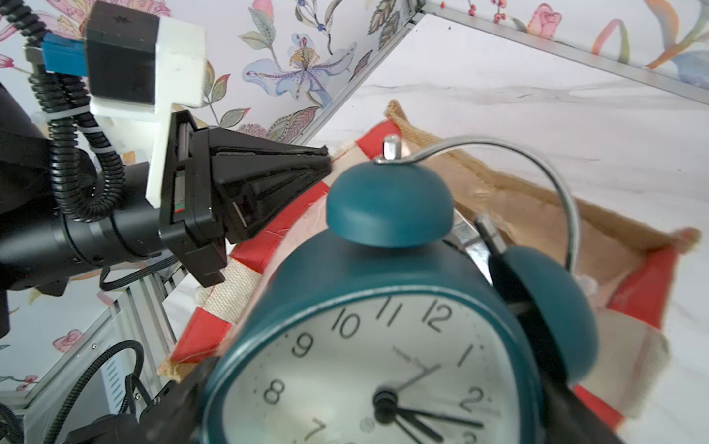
Is it the case that the spot at pixel (678, 53) lies farther from the camera than the spot at pixel (128, 140)? True or false? -> True
Is it the case that the spot at pixel (701, 45) lies farther from the camera than the spot at pixel (28, 403)? True or false? -> False
Is it the case that the spot at pixel (696, 417) lies farther from the camera than the spot at pixel (127, 56)? True or false? -> True
I'd like the distance from the camera to the spot at pixel (480, 122). Roughly is fine. -> 47 centimeters
If I drew a straight line from the spot at pixel (696, 417) to the spot at pixel (128, 140), how long would it be? Roughly is fine. -> 48 centimeters
